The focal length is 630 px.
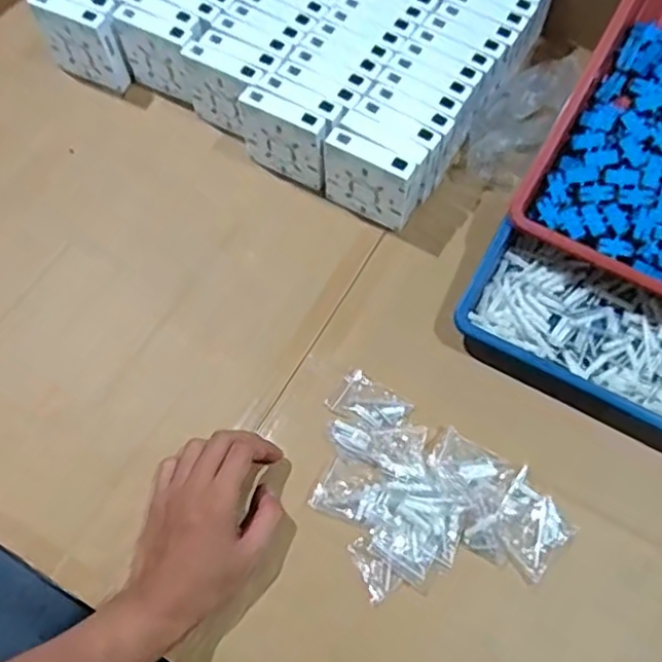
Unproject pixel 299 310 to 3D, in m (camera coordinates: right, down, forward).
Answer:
(-0.030, -0.019, 0.602)

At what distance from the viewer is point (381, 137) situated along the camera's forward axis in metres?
0.59

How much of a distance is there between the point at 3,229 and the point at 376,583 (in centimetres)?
48.9

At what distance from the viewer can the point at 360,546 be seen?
0.50 metres

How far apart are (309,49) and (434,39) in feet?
0.41

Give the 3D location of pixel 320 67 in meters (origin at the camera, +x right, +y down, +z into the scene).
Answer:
(-0.010, -0.258, 0.626)

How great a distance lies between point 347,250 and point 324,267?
31mm

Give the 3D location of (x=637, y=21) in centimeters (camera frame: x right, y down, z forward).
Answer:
(28.2, -28.5, 58.2)

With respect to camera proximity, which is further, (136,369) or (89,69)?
(89,69)

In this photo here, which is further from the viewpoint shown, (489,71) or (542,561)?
(489,71)

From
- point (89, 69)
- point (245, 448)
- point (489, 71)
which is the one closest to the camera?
point (245, 448)

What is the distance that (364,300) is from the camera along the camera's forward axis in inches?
23.97

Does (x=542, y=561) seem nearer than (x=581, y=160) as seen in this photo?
Yes

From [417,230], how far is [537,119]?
163 millimetres

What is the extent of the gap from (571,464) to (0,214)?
0.60 metres

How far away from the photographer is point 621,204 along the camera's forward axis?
55.9cm

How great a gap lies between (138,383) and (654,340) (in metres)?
0.47

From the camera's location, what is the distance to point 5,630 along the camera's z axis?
0.49 m

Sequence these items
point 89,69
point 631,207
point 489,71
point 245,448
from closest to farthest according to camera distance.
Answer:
point 245,448 < point 631,207 < point 489,71 < point 89,69

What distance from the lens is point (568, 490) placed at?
53.2 centimetres

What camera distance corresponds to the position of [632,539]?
0.51 metres

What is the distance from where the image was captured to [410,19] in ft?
2.13

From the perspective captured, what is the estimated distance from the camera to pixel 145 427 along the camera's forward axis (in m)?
0.57
